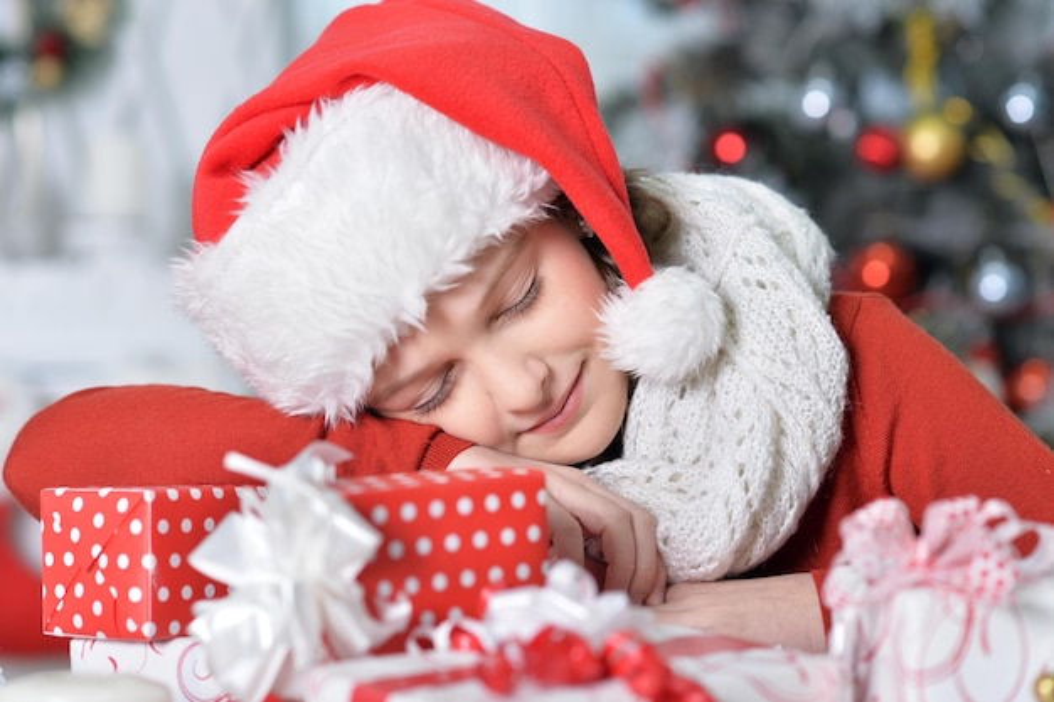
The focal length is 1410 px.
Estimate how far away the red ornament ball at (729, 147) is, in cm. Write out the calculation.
Edges: (730, 129), (730, 165)
Actual span ≈ 6.6 cm
Apparent span = 165 - 129 = 36 px
Depth = focal length × actual span / apparent span = 1410 × 6.6 / 36 = 258.5 cm
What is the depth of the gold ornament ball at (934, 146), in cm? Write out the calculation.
Edges: (934, 113), (934, 179)
Actual span ≈ 11.6 cm
Apparent span = 179 - 113 = 66 px
Depth = focal length × actual span / apparent span = 1410 × 11.6 / 66 = 247.8 cm
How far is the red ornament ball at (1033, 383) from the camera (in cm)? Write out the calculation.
Edges: (1010, 402), (1048, 364)
Actual span ≈ 9.9 cm
Apparent span = √((1048 - 1010)² + (402 - 364)²) = 54 px
Depth = focal length × actual span / apparent span = 1410 × 9.9 / 54 = 258.5 cm
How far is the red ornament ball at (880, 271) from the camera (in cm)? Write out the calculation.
Edges: (845, 271), (914, 271)
Actual span ≈ 12.4 cm
Apparent span = 914 - 845 = 69 px
Depth = focal length × actual span / apparent span = 1410 × 12.4 / 69 = 253.4 cm
